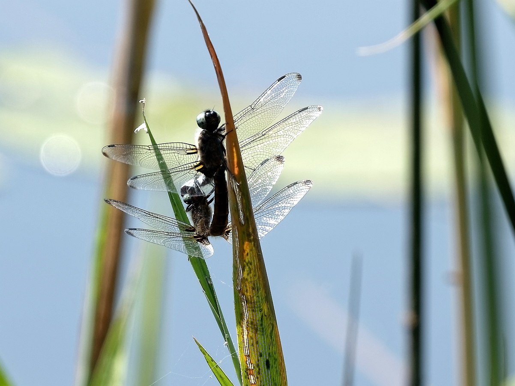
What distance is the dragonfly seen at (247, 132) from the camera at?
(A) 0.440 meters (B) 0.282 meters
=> B
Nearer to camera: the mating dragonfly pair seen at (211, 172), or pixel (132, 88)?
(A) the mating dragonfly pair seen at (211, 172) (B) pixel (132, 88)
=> A
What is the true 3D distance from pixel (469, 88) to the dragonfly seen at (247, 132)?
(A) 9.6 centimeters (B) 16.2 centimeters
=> A
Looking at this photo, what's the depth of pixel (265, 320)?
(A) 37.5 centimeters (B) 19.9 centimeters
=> B
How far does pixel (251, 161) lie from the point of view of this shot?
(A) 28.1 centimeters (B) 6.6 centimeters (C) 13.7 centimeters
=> A
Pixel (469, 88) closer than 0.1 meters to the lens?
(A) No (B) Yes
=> A
